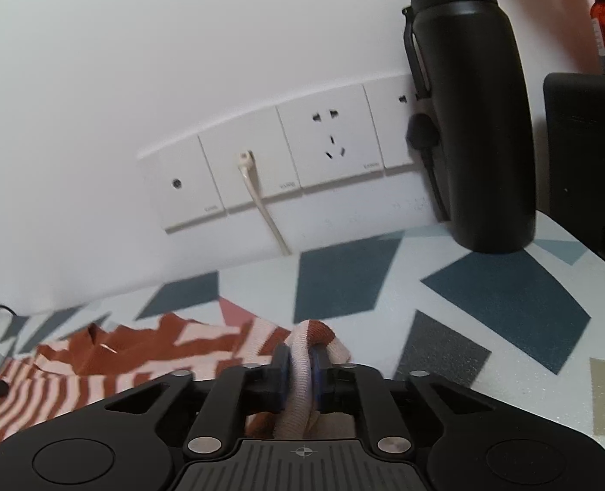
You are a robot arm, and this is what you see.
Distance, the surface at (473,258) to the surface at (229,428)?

9.4 inches

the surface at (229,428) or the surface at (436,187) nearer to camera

the surface at (229,428)

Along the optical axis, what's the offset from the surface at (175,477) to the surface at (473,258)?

7.6 inches

